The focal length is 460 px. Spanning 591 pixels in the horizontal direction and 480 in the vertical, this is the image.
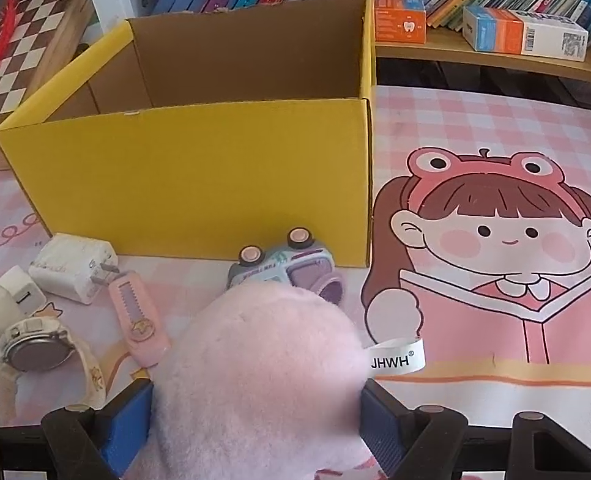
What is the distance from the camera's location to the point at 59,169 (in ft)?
0.87

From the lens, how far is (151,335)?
0.806 ft

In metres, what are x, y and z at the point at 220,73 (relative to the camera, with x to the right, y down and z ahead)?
(-0.071, -0.166, 0.426)

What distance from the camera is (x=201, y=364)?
0.402ft

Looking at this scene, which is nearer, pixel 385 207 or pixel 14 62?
pixel 385 207

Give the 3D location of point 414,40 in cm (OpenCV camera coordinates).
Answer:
(13.4, -22.2, 46.1)

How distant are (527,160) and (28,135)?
15.24 inches

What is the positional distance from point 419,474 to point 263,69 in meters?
0.41

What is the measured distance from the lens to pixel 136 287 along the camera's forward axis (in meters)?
0.28

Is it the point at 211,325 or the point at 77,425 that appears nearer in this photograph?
the point at 77,425

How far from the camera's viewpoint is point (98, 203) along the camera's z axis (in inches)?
11.11

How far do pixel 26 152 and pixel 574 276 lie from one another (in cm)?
37.3

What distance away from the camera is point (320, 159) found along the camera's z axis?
0.767 feet

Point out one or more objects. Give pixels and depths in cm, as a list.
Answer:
- pink plush toy (262, 392): 11.7 cm
- smaller white plug (24, 287): 27.4 cm
- pink cutter (139, 321): 25.1 cm
- toy car (289, 266): 24.4 cm
- white charger (75, 266): 27.8 cm
- watch (38, 352): 23.1 cm

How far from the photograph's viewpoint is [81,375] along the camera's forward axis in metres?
0.25

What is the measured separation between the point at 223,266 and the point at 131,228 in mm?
68

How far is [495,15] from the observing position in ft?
1.40

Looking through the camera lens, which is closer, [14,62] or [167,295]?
[167,295]
